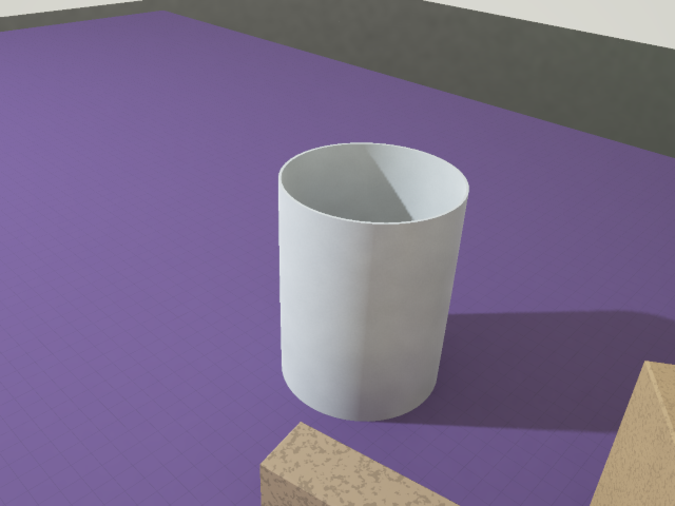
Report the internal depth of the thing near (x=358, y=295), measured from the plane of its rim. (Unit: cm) 10
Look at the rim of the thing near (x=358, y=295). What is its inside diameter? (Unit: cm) 8
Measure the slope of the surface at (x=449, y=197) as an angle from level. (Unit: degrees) 90
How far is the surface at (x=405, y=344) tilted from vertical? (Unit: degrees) 1
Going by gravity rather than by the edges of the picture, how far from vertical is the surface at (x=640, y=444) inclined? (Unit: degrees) 0
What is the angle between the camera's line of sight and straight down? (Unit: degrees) 59
